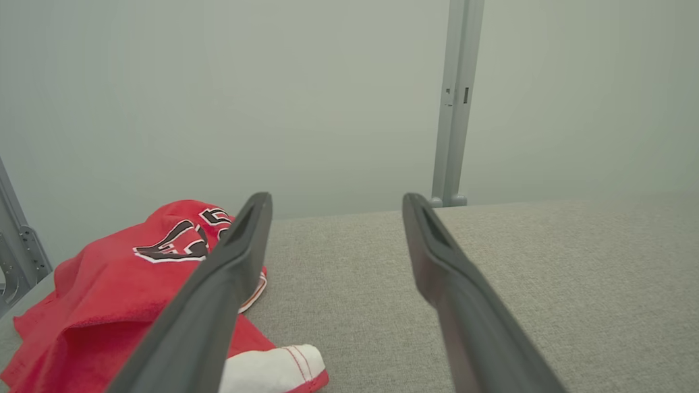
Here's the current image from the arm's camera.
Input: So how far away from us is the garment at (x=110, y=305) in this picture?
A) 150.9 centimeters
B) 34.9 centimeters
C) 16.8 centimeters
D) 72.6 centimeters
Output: C) 16.8 centimeters
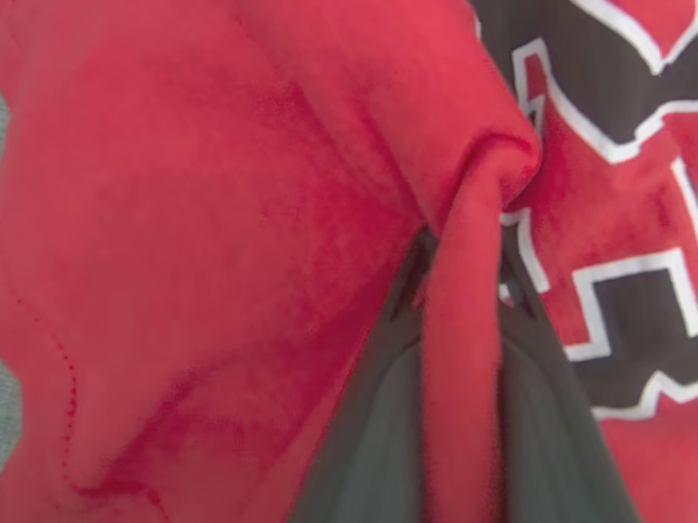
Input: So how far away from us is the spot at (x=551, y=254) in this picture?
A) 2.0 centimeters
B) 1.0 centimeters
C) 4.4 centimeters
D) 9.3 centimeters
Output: D) 9.3 centimeters
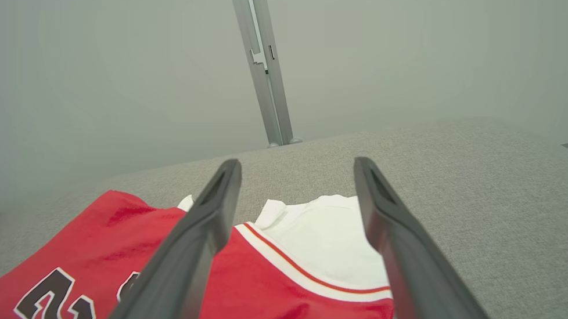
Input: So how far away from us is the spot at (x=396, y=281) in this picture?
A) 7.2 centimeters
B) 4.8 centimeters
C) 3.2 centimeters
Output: A) 7.2 centimeters
